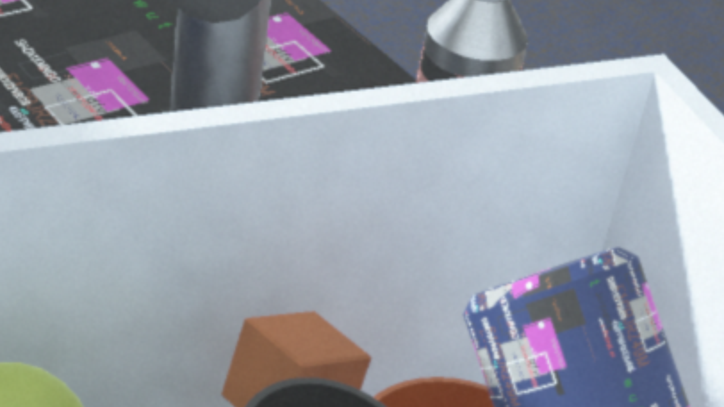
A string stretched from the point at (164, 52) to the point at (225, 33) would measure 22 centimeters.
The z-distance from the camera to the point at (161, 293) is 74 centimeters.
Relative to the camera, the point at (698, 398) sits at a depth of 78 centimeters.
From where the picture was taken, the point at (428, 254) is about 79 centimeters away.
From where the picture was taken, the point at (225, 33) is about 93 centimeters away.
